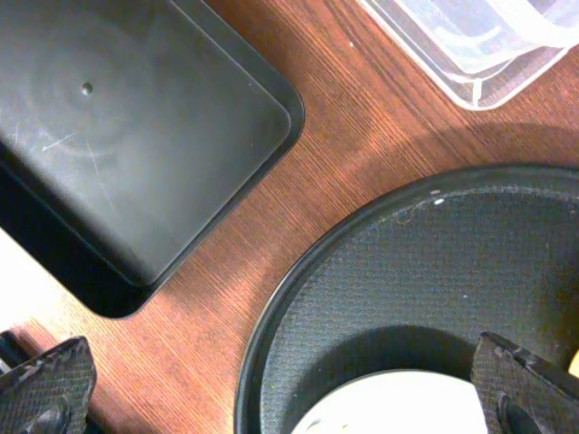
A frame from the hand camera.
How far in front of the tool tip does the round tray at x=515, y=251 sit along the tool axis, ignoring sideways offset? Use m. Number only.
0.157

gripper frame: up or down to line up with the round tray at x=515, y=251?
down

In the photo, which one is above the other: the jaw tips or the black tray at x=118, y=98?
The black tray at x=118, y=98.

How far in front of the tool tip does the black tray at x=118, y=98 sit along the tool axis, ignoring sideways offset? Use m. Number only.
0.208

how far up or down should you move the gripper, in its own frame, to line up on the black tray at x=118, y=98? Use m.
up by 0.028

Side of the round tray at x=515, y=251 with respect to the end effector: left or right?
right

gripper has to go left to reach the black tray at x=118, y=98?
Yep.

